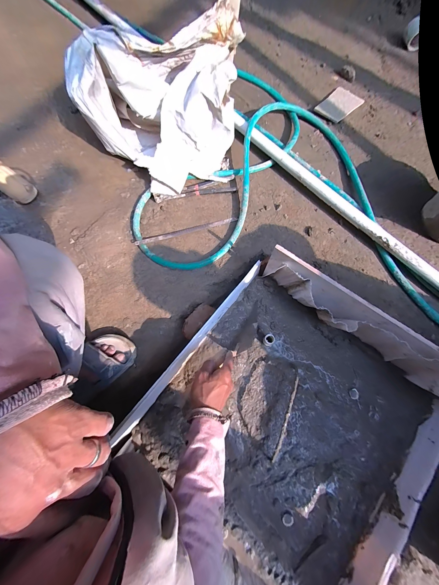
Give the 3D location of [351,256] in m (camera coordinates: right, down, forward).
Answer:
(0.378, -0.105, 0.635)

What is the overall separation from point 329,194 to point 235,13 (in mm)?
500

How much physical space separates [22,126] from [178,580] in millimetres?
1104

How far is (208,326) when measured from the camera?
0.53 metres

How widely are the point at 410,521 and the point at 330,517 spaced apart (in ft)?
0.48

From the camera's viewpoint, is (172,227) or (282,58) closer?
(172,227)

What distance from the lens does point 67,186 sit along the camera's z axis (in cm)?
65.3

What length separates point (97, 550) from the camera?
147 mm

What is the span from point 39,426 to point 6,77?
4.064 feet

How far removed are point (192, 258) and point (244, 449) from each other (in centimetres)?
48.6

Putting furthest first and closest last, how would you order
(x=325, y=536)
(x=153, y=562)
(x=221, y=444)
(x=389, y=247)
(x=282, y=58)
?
(x=282, y=58) > (x=389, y=247) > (x=325, y=536) > (x=221, y=444) > (x=153, y=562)

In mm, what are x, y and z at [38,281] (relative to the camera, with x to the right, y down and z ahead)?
(-180, -11, 220)

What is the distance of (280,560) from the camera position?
1.497 ft

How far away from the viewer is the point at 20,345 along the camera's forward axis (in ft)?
0.54

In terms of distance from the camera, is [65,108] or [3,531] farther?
[65,108]

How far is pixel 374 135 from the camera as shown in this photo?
0.75 m

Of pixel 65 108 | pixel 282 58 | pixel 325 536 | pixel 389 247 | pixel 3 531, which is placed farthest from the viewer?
pixel 282 58

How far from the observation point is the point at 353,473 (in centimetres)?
49.9

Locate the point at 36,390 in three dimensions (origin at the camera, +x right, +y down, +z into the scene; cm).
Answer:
(-11.9, 6.4, 14.4)

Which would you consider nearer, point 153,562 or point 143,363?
point 153,562

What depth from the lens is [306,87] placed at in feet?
2.63

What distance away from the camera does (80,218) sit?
63.5 centimetres

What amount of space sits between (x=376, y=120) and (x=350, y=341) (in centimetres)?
78.1
